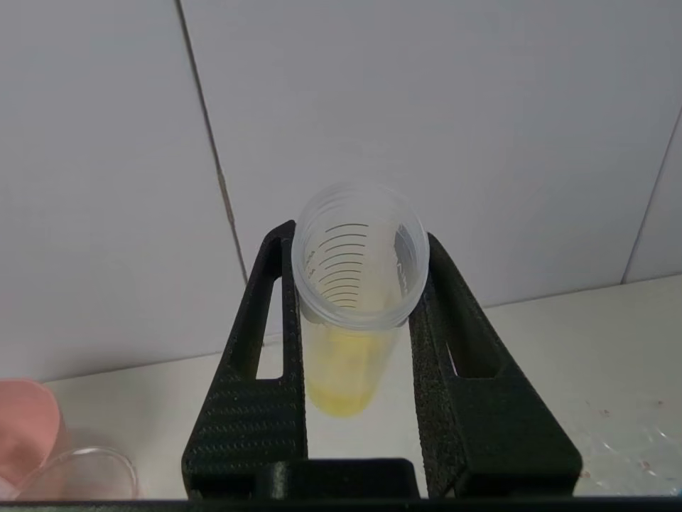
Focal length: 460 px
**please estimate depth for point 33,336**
16.7 in

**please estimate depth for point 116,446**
15.7 in

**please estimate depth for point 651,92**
15.5 in

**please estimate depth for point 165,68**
12.4 in

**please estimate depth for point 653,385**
16.3 in

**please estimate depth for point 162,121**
13.2 in

